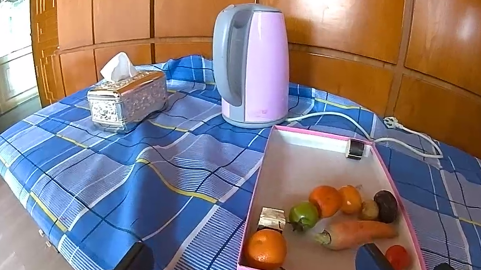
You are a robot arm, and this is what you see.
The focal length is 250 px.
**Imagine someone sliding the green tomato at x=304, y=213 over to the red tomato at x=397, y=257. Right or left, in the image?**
Right

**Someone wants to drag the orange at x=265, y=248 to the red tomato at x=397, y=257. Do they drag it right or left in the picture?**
Right

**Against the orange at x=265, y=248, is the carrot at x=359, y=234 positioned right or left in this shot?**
Right

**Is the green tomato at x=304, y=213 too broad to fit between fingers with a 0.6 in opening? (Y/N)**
Y

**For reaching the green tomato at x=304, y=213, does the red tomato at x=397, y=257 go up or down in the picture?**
Up

